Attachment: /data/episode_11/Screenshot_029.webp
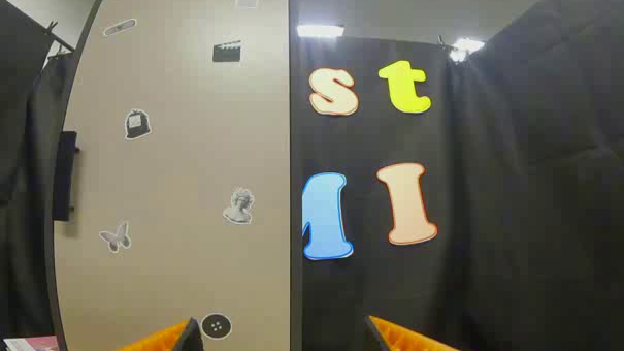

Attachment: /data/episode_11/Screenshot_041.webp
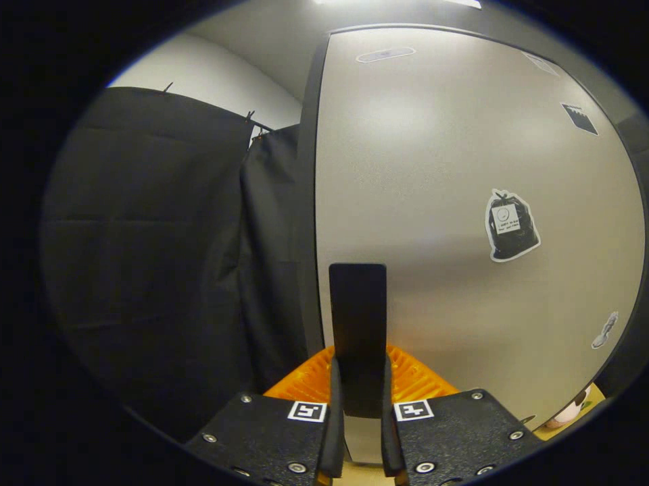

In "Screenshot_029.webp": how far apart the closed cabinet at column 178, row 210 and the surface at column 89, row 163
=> 16.9 centimetres.
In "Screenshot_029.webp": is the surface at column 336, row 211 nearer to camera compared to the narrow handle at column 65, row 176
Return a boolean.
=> False
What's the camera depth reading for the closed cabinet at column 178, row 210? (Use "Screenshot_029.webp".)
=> 42.0 centimetres.
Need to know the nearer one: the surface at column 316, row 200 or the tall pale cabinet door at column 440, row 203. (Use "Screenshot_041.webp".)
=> The tall pale cabinet door at column 440, row 203.
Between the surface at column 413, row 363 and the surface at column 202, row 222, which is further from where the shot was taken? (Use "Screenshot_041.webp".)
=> The surface at column 202, row 222.
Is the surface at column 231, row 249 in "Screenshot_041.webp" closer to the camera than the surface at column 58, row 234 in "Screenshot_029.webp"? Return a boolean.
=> False
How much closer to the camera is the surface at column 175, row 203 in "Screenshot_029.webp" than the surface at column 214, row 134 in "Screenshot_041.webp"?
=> 44.5 centimetres.
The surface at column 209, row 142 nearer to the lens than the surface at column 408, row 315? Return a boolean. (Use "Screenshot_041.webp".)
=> False
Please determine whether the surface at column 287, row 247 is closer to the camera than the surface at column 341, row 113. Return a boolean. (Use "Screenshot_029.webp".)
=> True
